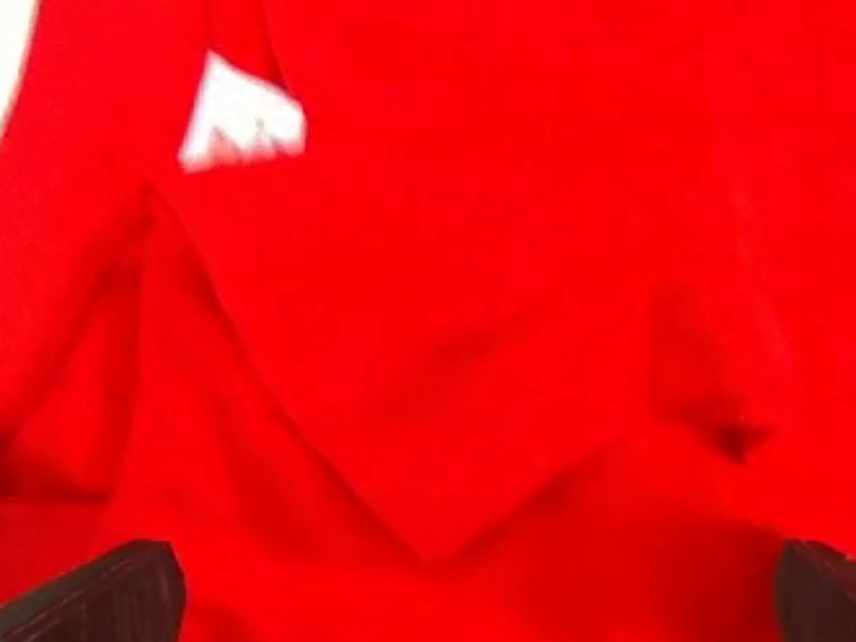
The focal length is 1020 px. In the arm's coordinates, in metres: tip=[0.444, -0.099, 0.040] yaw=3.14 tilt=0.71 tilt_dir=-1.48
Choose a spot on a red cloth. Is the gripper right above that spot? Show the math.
Red cloth: at (846, 179)
Going straight down, the gripper lands at: (482, 537)
Error right in the picture: about 0.055 m
Error up in the picture: about 0.055 m
Picture right, in the arm's axes = (cos(yaw), sin(yaw)) = (cos(3.14), sin(3.14)) = (-1.000, 0.002)
Picture up, in the arm's axes = (-sin(yaw), cos(yaw)) = (-0.002, -1.000)
Move = error right * picture right + error up * picture up = 0.055 * (-1.000, 0.002) + 0.055 * (-0.002, -1.000) = (-0.055, -0.055) m
New position = tip + move = (0.444, -0.099) + (-0.055, -0.055) = (0.389, -0.154) m
Length of the move = sqrt((-0.055)^2 + (-0.055)^2) = 0.078 m
Lined up (within 0.02 m)? 0.078 >= 0.02, so no
